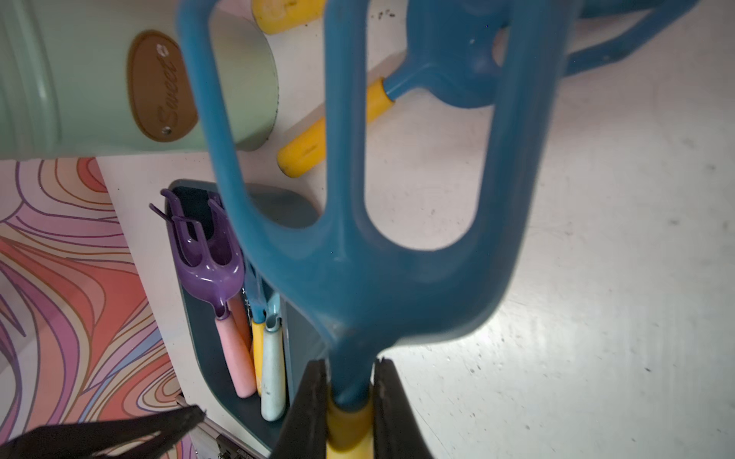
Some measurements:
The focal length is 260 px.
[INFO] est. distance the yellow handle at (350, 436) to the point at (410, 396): 16.9 cm
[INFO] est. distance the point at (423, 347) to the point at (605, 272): 12.4 cm
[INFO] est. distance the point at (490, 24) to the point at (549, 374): 18.6 cm
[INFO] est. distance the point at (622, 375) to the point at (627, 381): 0.4 cm
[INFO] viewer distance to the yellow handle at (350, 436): 8.1 cm
